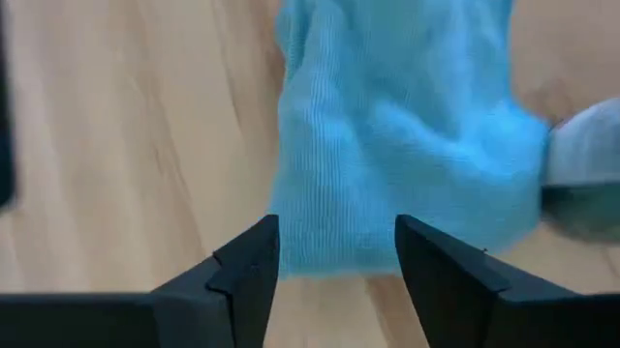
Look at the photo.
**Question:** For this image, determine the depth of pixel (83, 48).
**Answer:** 8 in

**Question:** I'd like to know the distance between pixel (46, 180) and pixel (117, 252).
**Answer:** 3 in

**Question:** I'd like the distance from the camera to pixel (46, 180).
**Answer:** 8 in

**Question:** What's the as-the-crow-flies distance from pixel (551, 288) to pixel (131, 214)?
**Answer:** 8 in

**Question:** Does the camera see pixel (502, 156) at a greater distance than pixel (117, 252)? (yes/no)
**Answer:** no

